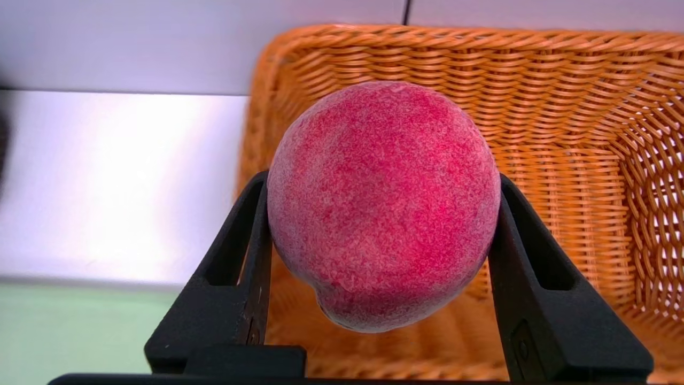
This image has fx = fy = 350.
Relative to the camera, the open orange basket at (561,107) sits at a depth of 0.237 m.
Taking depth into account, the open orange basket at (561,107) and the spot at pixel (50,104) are 0.421 m apart.
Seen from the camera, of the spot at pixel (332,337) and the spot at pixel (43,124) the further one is the spot at pixel (43,124).
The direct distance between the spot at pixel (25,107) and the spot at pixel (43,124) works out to 0.021 m.
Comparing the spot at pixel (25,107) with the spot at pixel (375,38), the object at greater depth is the spot at pixel (25,107).
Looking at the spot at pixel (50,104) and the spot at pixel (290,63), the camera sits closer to the spot at pixel (290,63).
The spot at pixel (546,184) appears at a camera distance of 0.256 m.
